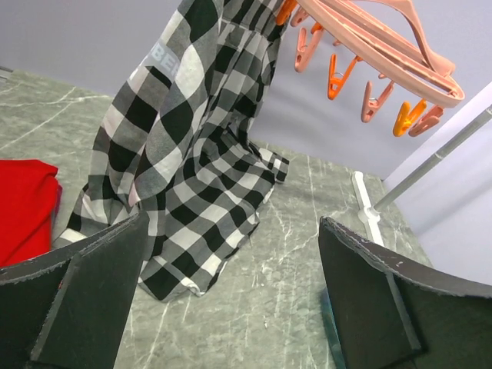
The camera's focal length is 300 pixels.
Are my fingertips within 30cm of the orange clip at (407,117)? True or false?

False.

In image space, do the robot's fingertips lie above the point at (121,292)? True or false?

True.

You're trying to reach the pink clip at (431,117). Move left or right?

Right.

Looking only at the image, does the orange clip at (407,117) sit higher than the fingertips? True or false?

True.

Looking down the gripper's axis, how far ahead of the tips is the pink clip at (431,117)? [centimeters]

28.1cm.

